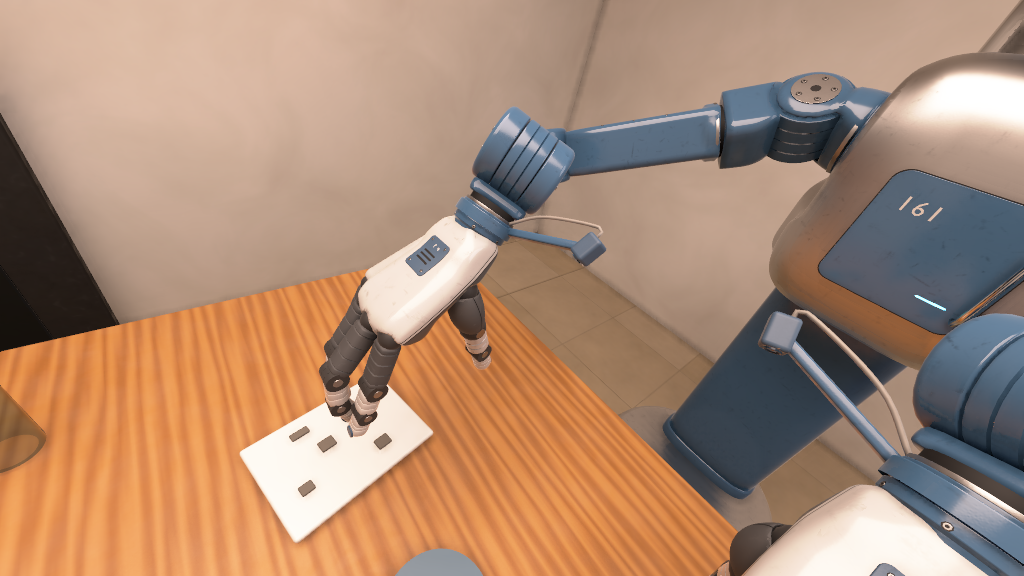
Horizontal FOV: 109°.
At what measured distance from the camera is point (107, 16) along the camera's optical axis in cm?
100.3

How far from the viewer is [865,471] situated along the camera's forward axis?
1.654 meters

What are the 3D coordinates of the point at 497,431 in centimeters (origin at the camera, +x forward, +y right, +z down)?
(63.7, -2.5, 24.7)

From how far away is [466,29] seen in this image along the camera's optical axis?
5.339 feet

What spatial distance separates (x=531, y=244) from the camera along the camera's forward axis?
2.673m

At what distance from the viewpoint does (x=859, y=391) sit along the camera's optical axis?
31.97 inches

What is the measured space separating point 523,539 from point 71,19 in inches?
64.53

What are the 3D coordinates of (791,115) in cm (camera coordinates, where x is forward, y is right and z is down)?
(61.0, 46.1, -28.4)

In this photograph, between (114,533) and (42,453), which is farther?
(42,453)

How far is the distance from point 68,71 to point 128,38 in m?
0.175

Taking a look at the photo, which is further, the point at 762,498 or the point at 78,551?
the point at 762,498

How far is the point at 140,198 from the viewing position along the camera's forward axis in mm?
1262

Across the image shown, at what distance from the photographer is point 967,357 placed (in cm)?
19.1

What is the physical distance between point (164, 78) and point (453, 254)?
141.8 centimetres

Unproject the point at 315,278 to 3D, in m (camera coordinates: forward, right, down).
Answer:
(1.864, -0.990, -0.048)

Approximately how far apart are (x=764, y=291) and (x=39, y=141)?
8.824 feet

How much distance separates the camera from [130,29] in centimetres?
104.0

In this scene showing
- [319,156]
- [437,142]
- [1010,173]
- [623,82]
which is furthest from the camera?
[623,82]

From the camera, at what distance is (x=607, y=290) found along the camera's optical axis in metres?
2.406

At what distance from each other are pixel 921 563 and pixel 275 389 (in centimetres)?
72.9

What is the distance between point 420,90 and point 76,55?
1.041 m

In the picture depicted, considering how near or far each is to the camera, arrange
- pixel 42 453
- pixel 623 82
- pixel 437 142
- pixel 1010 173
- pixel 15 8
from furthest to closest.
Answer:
pixel 623 82 → pixel 437 142 → pixel 15 8 → pixel 42 453 → pixel 1010 173

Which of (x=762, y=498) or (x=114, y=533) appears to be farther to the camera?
(x=762, y=498)
